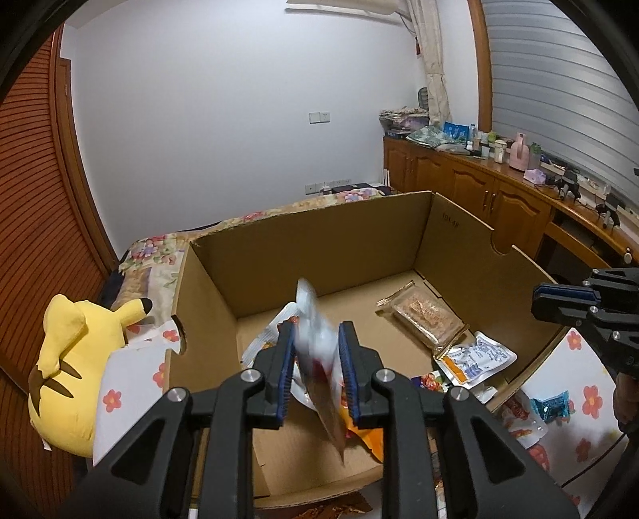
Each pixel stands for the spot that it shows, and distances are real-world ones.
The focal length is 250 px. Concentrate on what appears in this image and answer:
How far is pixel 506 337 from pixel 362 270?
204 mm

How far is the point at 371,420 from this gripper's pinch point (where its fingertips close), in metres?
0.07

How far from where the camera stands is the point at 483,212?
3.927 feet

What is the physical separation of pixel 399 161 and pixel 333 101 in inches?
29.22

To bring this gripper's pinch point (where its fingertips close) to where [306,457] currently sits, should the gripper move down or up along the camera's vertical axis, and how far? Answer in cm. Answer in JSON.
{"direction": "down", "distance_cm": 13.5}

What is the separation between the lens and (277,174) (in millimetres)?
1861

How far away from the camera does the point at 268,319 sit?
30.3cm

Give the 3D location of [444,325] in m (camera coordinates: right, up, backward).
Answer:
(0.144, -0.069, -0.247)

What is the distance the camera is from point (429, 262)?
315mm

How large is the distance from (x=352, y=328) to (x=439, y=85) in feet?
6.98

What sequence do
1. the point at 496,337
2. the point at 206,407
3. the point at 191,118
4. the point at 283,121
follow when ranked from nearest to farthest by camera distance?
1. the point at 206,407
2. the point at 496,337
3. the point at 191,118
4. the point at 283,121

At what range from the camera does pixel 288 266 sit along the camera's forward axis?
0.29 meters

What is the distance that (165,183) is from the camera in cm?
155.3

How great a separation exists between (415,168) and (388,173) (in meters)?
0.39

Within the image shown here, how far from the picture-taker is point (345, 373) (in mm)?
86

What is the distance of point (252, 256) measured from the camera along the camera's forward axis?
26.4 centimetres

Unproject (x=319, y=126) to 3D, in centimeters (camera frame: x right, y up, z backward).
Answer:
(1.0, 110.6, -173.7)

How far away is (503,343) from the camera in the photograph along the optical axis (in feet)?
0.66

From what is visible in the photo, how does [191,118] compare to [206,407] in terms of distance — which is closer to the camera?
[206,407]

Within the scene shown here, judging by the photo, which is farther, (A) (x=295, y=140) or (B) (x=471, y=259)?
(A) (x=295, y=140)

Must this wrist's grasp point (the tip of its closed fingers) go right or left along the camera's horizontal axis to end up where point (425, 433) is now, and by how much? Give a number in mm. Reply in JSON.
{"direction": "right", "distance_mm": 29}

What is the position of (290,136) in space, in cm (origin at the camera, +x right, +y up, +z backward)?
(-21.6, 99.7, -171.6)

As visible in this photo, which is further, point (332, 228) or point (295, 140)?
point (295, 140)

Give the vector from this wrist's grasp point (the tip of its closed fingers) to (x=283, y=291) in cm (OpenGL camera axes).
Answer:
(-4.3, 0.2, -17.2)

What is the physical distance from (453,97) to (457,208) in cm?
196.0

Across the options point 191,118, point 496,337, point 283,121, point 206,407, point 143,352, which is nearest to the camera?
point 206,407

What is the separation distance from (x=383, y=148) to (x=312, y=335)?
226.5cm
